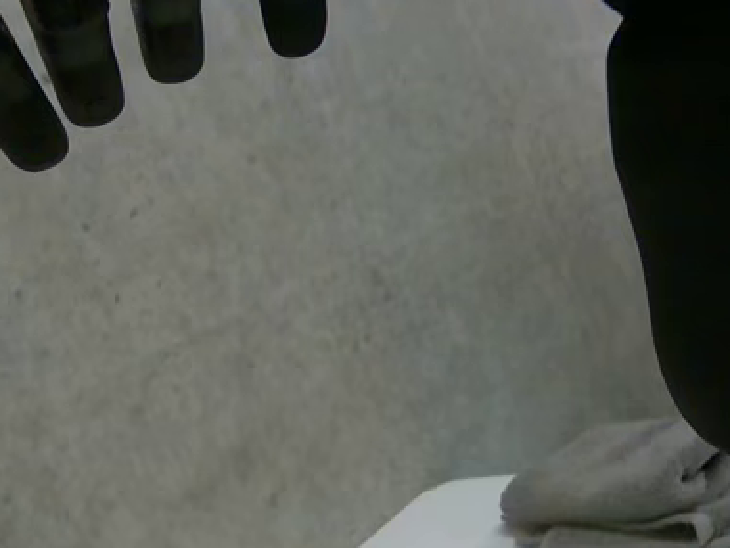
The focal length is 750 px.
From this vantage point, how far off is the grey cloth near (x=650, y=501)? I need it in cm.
58.7
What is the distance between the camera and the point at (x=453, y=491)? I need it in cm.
91.8
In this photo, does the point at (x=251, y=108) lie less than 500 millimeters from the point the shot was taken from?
No
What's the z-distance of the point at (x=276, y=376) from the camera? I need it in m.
0.848
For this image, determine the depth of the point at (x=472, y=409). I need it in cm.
108.0
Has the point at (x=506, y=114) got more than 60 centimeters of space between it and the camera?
Yes
